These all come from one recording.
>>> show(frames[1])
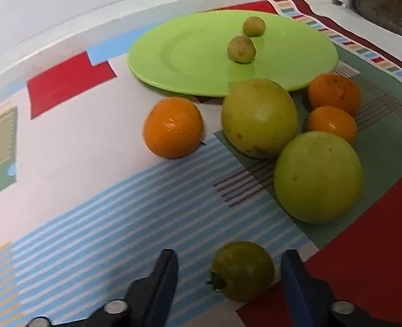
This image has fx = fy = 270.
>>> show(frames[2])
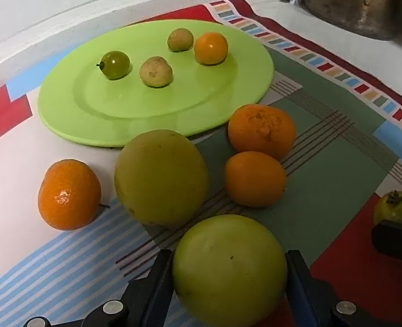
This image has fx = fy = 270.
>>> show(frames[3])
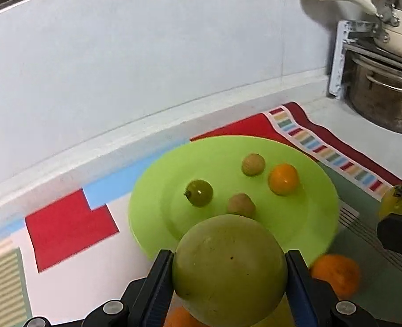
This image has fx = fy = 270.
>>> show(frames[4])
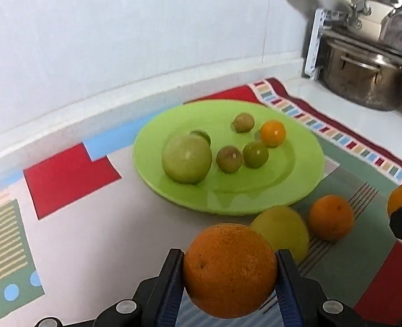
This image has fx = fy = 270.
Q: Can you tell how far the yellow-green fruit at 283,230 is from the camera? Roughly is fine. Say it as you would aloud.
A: eighteen centimetres
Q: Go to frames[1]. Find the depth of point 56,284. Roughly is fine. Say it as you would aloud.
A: thirteen centimetres
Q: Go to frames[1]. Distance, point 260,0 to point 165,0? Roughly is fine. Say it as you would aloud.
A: sixteen centimetres
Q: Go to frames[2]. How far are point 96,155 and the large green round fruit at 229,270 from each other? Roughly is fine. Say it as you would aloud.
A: fourteen centimetres
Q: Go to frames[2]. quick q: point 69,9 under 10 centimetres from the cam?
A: no
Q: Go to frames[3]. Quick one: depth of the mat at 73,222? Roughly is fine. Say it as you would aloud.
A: twenty-eight centimetres
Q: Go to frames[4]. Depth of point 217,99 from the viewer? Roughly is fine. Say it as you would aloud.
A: forty-two centimetres
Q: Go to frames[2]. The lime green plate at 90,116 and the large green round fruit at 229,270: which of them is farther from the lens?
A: the lime green plate
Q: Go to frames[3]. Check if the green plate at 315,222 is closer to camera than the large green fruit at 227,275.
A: no
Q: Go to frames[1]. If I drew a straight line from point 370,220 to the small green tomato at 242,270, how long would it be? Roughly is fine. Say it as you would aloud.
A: nine centimetres
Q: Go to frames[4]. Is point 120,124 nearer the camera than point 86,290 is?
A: no
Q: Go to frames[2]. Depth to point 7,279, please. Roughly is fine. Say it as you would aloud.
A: thirteen centimetres
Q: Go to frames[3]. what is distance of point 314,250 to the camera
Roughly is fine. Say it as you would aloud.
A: twenty-one centimetres
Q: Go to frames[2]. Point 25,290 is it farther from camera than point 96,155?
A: no
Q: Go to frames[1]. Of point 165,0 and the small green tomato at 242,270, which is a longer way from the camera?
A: point 165,0
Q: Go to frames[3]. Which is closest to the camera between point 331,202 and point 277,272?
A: point 277,272
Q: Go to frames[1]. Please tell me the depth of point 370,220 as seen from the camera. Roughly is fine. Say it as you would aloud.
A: fourteen centimetres
